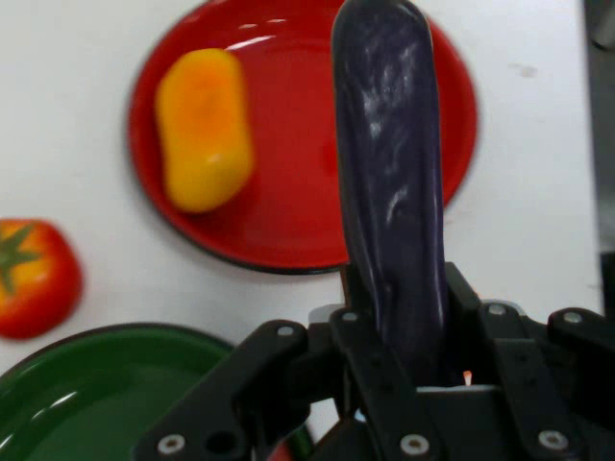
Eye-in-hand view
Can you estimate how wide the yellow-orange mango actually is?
Around 6.3 cm across.
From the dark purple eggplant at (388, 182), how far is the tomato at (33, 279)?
Estimated: 25.2 cm.
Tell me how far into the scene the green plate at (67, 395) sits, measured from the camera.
Its depth is about 34.8 cm.
